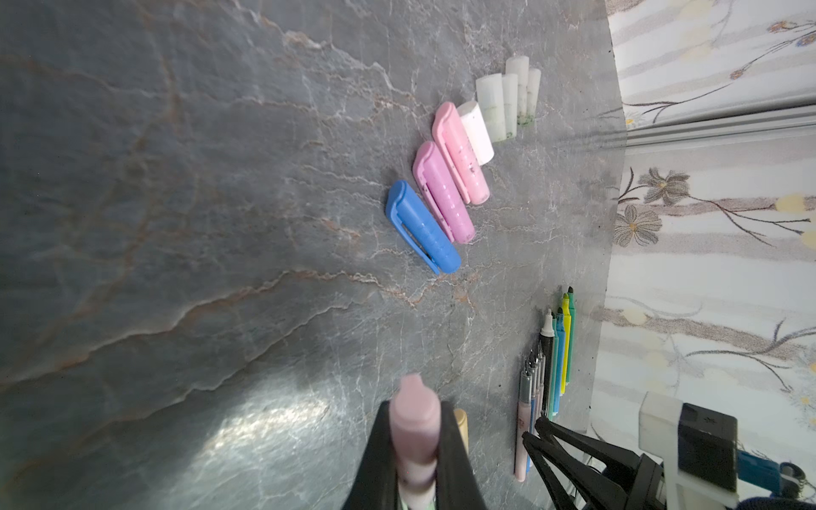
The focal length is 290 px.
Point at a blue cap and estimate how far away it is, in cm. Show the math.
Pixel: (406, 211)
Edges: (406, 241), (434, 219)
Span in the image = sqrt((434 - 406)**2 + (241 - 219)**2) = 36 px
True span ~ 1.7 cm
Depth = focal length * true span / span in the image = 290 * 1.7 / 36 = 13.7 cm
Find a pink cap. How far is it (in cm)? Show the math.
Pixel: (449, 130)
Edges: (438, 108), (478, 203)
Span in the image = sqrt((478 - 438)**2 + (203 - 108)**2) = 103 px
True span ~ 5.6 cm
Depth = focal length * true span / span in the image = 290 * 5.6 / 103 = 15.8 cm
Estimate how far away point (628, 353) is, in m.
0.675
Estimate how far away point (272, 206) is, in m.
0.094
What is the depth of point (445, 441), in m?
0.072
